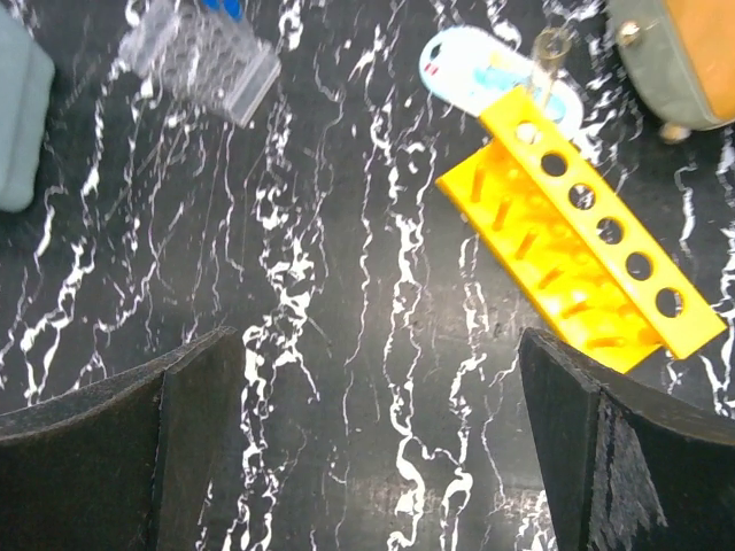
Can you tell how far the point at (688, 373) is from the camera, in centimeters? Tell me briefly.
The camera sees the point at (688, 373) at a depth of 39.8 centimeters.
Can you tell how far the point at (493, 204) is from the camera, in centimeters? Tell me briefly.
The camera sees the point at (493, 204) at a depth of 43.6 centimeters.
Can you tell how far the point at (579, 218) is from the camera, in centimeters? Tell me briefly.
The camera sees the point at (579, 218) at a depth of 34.6 centimeters.
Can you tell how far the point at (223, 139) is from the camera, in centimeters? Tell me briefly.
The camera sees the point at (223, 139) at a depth of 50.3 centimeters.
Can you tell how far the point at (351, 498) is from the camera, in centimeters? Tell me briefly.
The camera sees the point at (351, 498) at a depth of 41.8 centimeters.
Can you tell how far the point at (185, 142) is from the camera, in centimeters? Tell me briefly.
The camera sees the point at (185, 142) at a depth of 50.8 centimeters.
